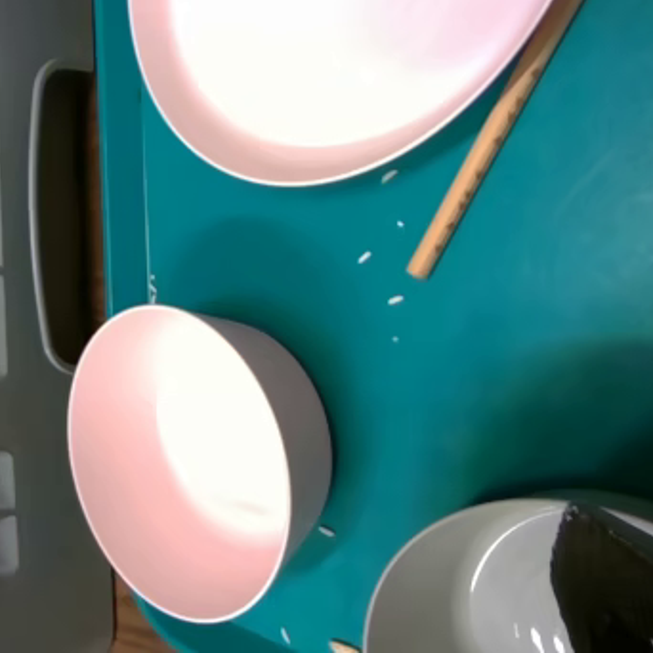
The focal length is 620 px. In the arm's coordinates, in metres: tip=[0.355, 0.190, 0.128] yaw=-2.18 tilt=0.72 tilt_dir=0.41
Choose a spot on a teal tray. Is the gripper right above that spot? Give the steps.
Teal tray: pixel (623, 354)
Spot straight below the gripper: (502, 390)
Error right in the picture ~ 0.034 m
Error up in the picture ~ 0.015 m
Picture right, in the arm's axes = (cos(yaw), sin(yaw)) = (cos(-2.18), sin(-2.18)) = (-0.572, -0.820)
Picture up, in the arm's axes = (-sin(yaw), cos(yaw)) = (0.820, -0.572)
Move = error right * picture right + error up * picture up = 0.034 * (-0.572, -0.820) + 0.015 * (0.820, -0.572) = (-0.007, -0.036) m
Target = tip + move = (0.355, 0.190) + (-0.007, -0.036) = (0.348, 0.154) m
Distance to move = sqrt((-0.007)**2 + (-0.036)**2) = 0.037 m
Lined up (within 0.02 m)? 0.037 >= 0.02, so no
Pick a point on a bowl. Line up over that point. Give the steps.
Bowl: pixel (197, 422)
Spot straight below the gripper: (502, 390)
Error right in the picture ~ -0.133 m
Error up in the picture ~ -0.032 m
Picture right, in the arm's axes = (cos(yaw), sin(yaw)) = (cos(-2.18), sin(-2.18)) = (-0.572, -0.820)
Picture up, in the arm's axes = (-sin(yaw), cos(yaw)) = (0.820, -0.572)
Move = error right * picture right + error up * picture up = -0.133 * (-0.572, -0.820) + (-0.032) * (0.820, -0.572) = (0.050, 0.127) m
Target = tip + move = (0.355, 0.190) + (0.050, 0.127) = (0.405, 0.317) m
Distance to move = sqrt(0.050**2 + 0.127**2) = 0.136 m
Already lined up (within 0.02 m)? 0.136 >= 0.02, so no
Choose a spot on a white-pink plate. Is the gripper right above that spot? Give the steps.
White-pink plate: pixel (317, 62)
Spot straight below the gripper: (502, 390)
Error right in the picture ~ -0.070 m
Error up in the picture ~ 0.117 m
Picture right, in the arm's axes = (cos(yaw), sin(yaw)) = (cos(-2.18), sin(-2.18)) = (-0.572, -0.820)
Picture up, in the arm's axes = (-sin(yaw), cos(yaw)) = (0.820, -0.572)
Move = error right * picture right + error up * picture up = -0.070 * (-0.572, -0.820) + 0.117 * (0.820, -0.572) = (0.136, -0.010) m
Target = tip + move = (0.355, 0.190) + (0.136, -0.010) = (0.491, 0.180) m
Distance to move = sqrt(0.136**2 + (-0.010)**2) = 0.136 m
Lined up (within 0.02 m)? 0.136 >= 0.02, so no
